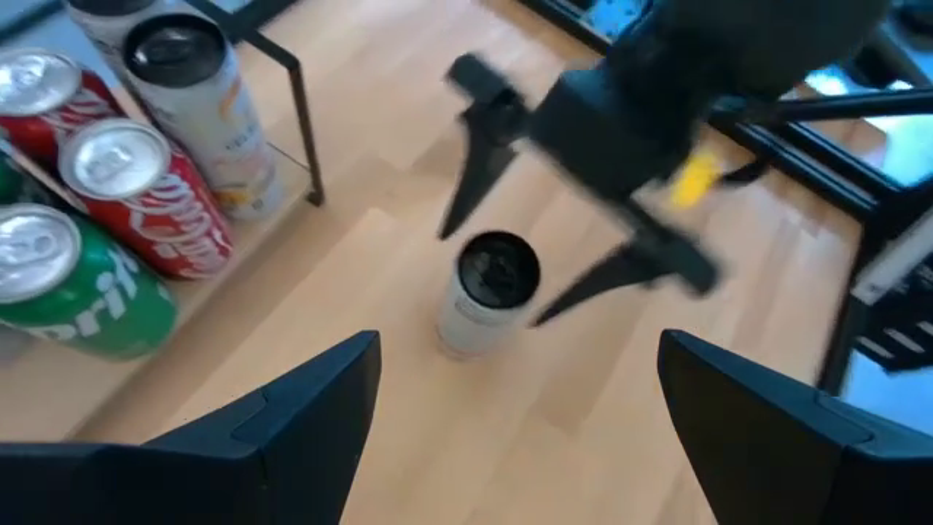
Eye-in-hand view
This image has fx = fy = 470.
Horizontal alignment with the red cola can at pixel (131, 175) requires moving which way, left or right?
left

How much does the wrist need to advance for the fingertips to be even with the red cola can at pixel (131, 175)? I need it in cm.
16.7cm

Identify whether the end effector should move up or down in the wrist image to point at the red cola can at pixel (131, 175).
up

